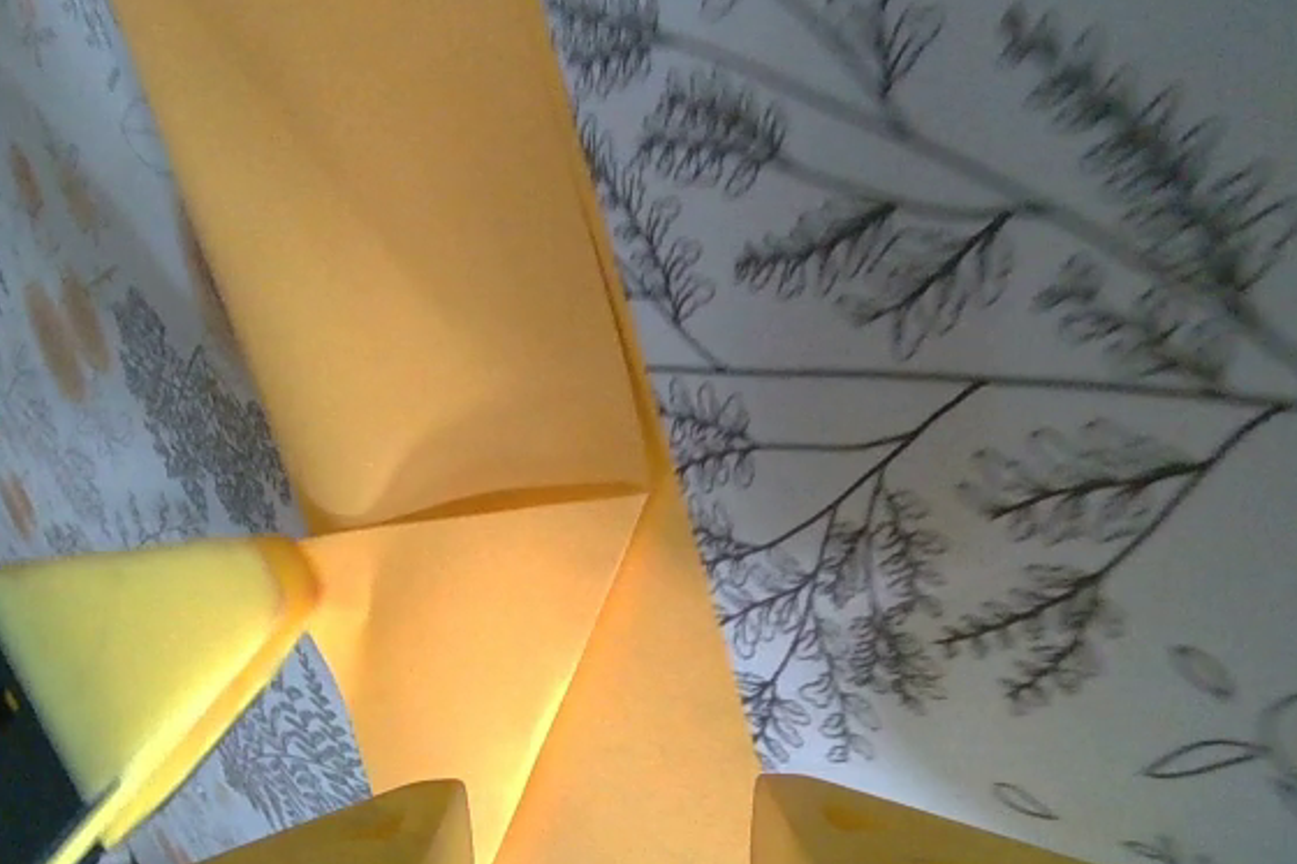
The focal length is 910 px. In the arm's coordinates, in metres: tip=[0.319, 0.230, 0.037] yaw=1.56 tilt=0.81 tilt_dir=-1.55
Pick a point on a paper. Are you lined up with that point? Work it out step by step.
Paper: pixel (390, 269)
Where the gripper would land, going straight down: (761, 706)
Error right in the picture ~ -0.065 m
Error up in the picture ~ 0.042 m
Picture right, in the arm's axes = (cos(yaw), sin(yaw)) = (cos(1.56), sin(1.56)) = (0.011, 1.000)
Picture up, in the arm's axes = (-sin(yaw), cos(yaw)) = (-1.000, 0.011)
Move = error right * picture right + error up * picture up = -0.065 * (0.011, 1.000) + 0.042 * (-1.000, 0.011) = (-0.043, -0.065) m
New position = tip + move = (0.319, 0.230) + (-0.043, -0.065) = (0.276, 0.165) m
Distance to move = sqrt((-0.043)**2 + (-0.065)**2) = 0.078 m
Lined up (within 0.02 m)? 0.078 >= 0.02, so no
